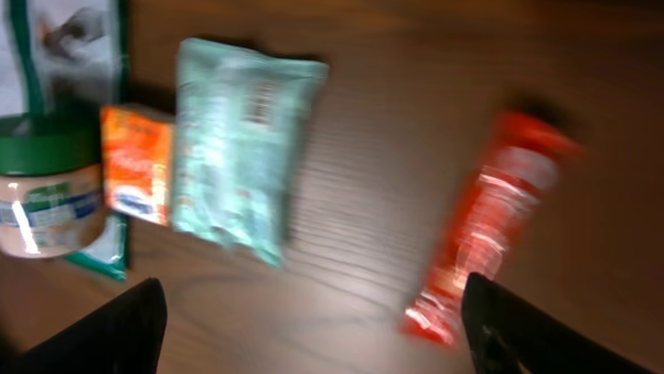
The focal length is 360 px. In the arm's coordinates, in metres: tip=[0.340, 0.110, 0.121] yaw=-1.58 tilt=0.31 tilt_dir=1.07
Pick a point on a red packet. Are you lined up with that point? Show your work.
Red packet: at (529, 147)
Where the gripper would land: (369, 174)
Offset right in the picture ≈ 0.081 m
Offset up in the picture ≈ 0.026 m
Picture right, in the arm's axes = (cos(yaw), sin(yaw)) = (cos(-1.58), sin(-1.58)) = (-0.009, -1.000)
Picture up, in the arm's axes = (-sin(yaw), cos(yaw)) = (1.000, -0.009)
Move = offset right × picture right + offset up × picture up = 0.081 × (-0.009, -1.000) + 0.026 × (1.000, -0.009) = (0.025, -0.081) m
Target = tip + move = (0.340, 0.110) + (0.025, -0.081) = (0.365, 0.029) m
Distance to move = √(0.025² + (-0.081)²) = 0.085 m
Lined up (within 0.02 m)? 0.085 ≥ 0.02, so no
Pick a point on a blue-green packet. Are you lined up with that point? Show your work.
Blue-green packet: at (246, 92)
Where the gripper would land: (369, 174)
Offset right in the picture ≈ -0.069 m
Offset up in the picture ≈ 0.049 m
Picture right, in the arm's axes = (cos(yaw), sin(yaw)) = (cos(-1.58), sin(-1.58)) = (-0.009, -1.000)
Picture up, in the arm's axes = (-sin(yaw), cos(yaw)) = (1.000, -0.009)
Move = offset right × picture right + offset up × picture up = -0.069 × (-0.009, -1.000) + 0.049 × (1.000, -0.009) = (0.050, 0.069) m
Target = tip + move = (0.340, 0.110) + (0.050, 0.069) = (0.390, 0.179) m
Distance to move = √(0.050² + 0.069²) = 0.085 m
Lined up (within 0.02 m)? 0.085 ≥ 0.02, so no
